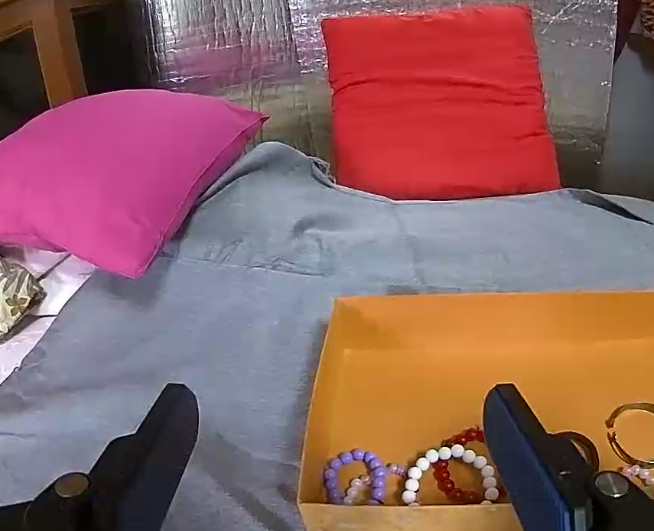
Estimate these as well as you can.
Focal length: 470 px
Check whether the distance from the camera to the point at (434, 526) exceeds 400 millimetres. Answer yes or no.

no

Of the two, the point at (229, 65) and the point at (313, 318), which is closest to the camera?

the point at (313, 318)

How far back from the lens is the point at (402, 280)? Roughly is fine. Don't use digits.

five hundred sixteen millimetres

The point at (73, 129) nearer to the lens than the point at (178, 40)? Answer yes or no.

yes

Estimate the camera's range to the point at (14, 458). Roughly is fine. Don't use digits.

three hundred thirty-six millimetres

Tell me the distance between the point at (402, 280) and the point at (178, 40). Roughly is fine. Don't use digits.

seven hundred twenty-three millimetres

